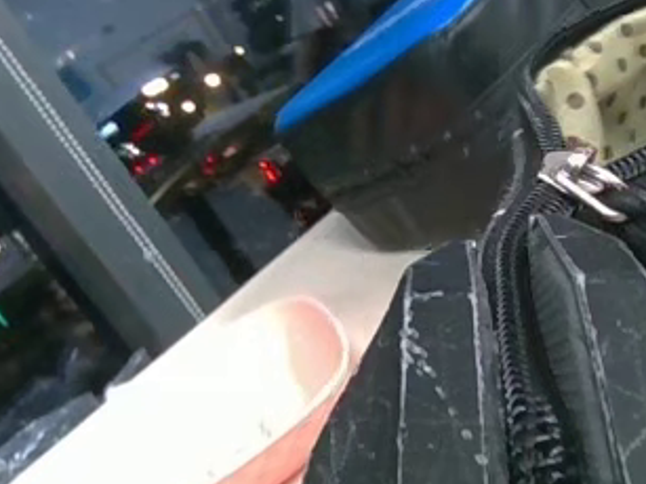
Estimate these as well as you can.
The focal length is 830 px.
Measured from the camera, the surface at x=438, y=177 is 41 cm away.
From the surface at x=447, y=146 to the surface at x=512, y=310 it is 32 cm.
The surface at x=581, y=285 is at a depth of 7 cm.
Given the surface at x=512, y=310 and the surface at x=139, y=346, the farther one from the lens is the surface at x=139, y=346.
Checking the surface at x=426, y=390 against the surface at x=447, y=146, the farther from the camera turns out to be the surface at x=447, y=146.
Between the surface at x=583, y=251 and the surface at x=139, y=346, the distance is 81 cm.
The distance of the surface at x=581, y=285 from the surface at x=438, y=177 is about 34 cm.
